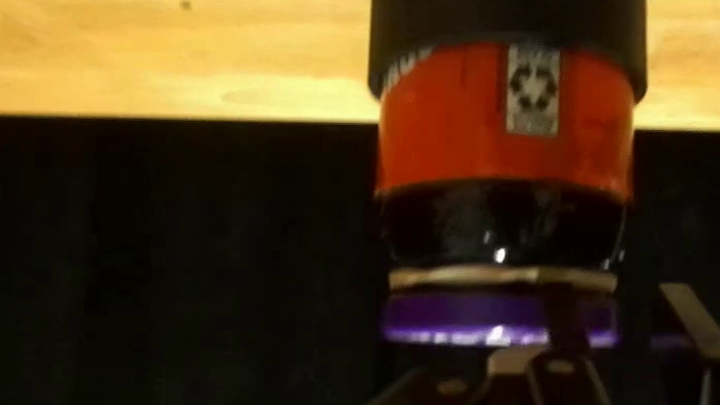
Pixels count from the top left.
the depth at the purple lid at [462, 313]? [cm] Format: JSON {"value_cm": 17.3}
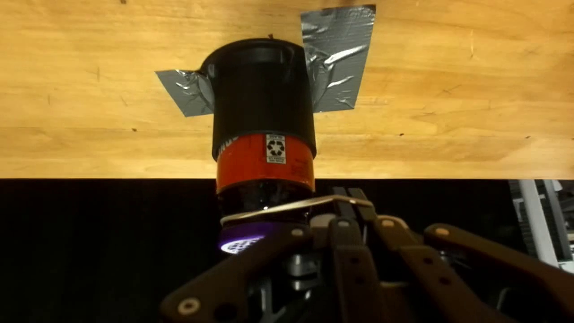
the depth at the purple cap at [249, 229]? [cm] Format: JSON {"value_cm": 20.0}
